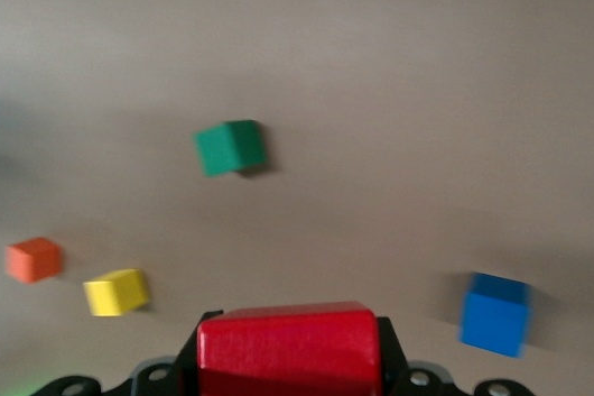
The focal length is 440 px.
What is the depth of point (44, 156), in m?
0.657
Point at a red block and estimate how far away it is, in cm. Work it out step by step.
Location: (290, 375)
Opposite edges: (199, 381), (380, 373)
Apparent span = sqrt((380 - 199)**2 + (381 - 373)**2) = 181 px
Physical span ~ 4.9 cm
Depth = focal length * physical span / apparent span = 440 * 4.9 / 181 = 11.9 cm
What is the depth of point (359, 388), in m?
0.118
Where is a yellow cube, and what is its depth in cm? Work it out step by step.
Location: (119, 291)
Opposite edges: (111, 273), (123, 313)
Apparent span = sqrt((123 - 111)**2 + (313 - 273)**2) = 42 px
Physical span ~ 5.6 cm
Depth = focal length * physical span / apparent span = 440 * 5.6 / 42 = 58.7 cm
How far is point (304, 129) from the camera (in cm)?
45.9
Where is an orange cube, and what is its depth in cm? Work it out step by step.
Location: (34, 259)
Opposite edges: (27, 240), (40, 279)
Apparent span = sqrt((40 - 27)**2 + (279 - 240)**2) = 41 px
Physical span ~ 6.6 cm
Depth = focal length * physical span / apparent span = 440 * 6.6 / 41 = 70.8 cm
